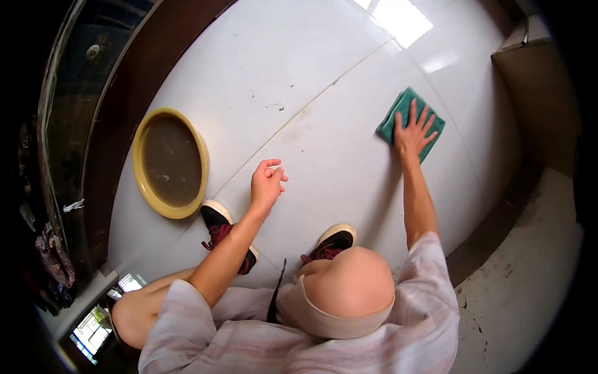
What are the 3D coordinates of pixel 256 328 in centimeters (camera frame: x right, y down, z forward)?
(-6.9, 24.5, 23.9)

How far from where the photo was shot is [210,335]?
20.0 centimetres

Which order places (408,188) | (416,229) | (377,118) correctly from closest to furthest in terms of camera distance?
(416,229) < (408,188) < (377,118)

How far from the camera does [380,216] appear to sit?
1.828ft

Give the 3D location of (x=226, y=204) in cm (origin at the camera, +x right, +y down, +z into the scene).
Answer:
(-23.5, 7.9, 59.2)

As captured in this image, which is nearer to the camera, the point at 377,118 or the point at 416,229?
the point at 416,229

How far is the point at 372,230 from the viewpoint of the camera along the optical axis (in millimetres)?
567

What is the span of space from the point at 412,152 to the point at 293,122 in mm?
339

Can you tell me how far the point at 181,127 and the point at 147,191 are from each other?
0.903 feet

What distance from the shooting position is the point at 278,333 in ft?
0.740

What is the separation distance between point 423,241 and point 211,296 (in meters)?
0.424

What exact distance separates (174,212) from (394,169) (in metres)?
0.698

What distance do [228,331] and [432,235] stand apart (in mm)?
423

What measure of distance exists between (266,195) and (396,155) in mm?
383

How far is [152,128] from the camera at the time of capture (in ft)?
1.539

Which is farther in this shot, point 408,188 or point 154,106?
point 154,106

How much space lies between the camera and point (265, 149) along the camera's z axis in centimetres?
53.8

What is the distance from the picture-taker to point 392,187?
0.531m

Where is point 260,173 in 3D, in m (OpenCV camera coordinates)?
(-0.084, -0.015, 0.414)

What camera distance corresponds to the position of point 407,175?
429 millimetres

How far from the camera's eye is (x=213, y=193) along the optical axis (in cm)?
59.0

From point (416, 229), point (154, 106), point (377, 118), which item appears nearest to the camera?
point (416, 229)

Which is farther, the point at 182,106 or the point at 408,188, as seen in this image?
the point at 182,106
